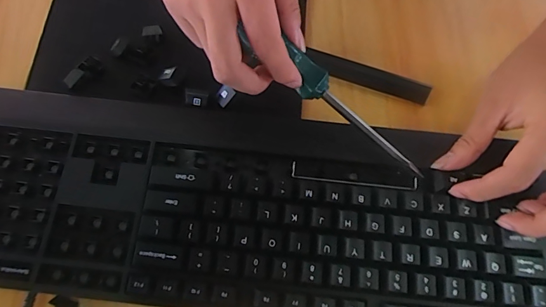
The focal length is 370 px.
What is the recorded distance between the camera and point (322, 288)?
9.75 inches

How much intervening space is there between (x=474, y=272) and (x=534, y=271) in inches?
1.61

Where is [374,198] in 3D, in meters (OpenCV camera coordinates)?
(0.073, 0.033, 0.274)

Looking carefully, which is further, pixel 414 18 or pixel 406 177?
pixel 414 18

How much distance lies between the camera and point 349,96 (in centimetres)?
33.7

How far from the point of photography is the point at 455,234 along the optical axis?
268 millimetres

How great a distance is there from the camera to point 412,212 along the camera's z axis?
10.78 inches

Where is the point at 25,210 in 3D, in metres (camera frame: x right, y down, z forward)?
(-0.183, 0.042, 0.260)

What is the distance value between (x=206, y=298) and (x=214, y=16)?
0.178 m

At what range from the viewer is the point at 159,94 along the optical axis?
316 mm

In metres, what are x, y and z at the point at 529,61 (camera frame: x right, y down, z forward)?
(0.175, -0.062, 0.275)

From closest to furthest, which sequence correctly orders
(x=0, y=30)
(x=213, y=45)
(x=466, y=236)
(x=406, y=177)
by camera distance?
(x=213, y=45)
(x=466, y=236)
(x=406, y=177)
(x=0, y=30)

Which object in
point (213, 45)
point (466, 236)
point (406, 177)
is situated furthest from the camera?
point (406, 177)

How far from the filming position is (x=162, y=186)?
268mm

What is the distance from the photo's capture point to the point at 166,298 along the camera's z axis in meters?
0.238

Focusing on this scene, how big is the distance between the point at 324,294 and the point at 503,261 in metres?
0.123

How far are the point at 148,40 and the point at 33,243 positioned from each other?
7.65 inches

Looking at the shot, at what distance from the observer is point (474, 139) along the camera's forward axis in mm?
282

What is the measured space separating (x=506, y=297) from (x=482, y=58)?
0.694 feet

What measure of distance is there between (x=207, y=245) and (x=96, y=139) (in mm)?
125

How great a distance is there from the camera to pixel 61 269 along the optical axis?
0.812ft

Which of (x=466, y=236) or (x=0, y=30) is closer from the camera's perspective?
(x=466, y=236)

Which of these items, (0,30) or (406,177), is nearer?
(406,177)
